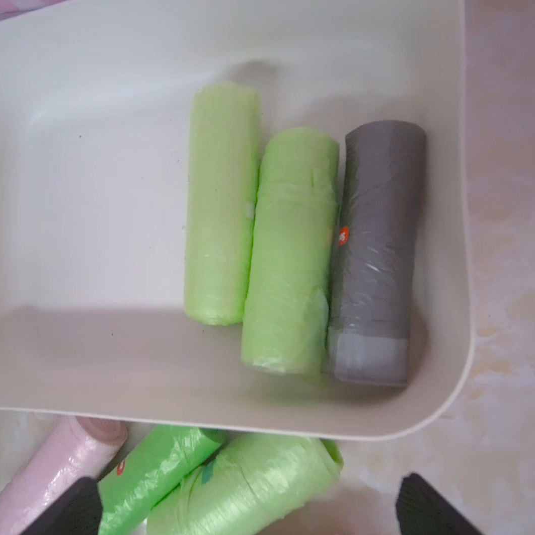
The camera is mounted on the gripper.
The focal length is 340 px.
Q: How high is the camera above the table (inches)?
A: 10.1
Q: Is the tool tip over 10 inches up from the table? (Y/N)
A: N.
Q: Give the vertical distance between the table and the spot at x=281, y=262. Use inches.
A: 2.0
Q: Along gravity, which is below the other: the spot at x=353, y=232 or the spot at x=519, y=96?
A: spot at x=519, y=96
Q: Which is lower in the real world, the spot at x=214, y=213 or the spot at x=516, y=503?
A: spot at x=516, y=503
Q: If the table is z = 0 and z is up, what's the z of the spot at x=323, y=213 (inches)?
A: 1.8
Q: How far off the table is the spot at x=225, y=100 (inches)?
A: 2.0
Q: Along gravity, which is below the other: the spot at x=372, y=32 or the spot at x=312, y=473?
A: spot at x=372, y=32
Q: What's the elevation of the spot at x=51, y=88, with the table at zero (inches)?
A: 1.1
